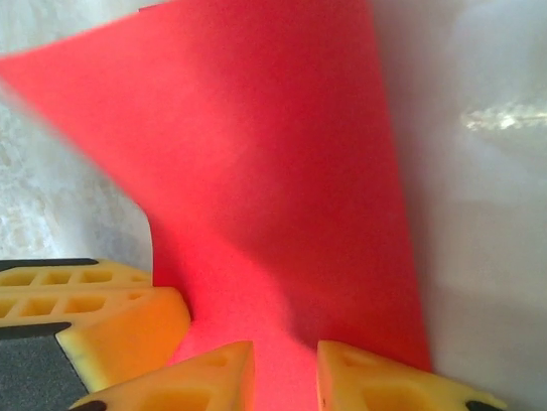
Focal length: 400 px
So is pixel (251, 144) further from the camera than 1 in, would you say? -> yes
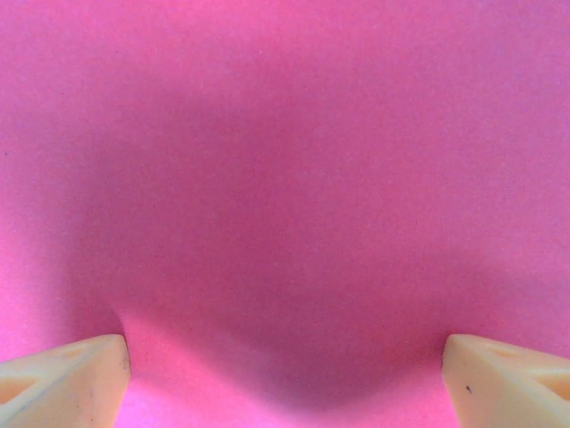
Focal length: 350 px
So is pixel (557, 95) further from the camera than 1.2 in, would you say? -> yes
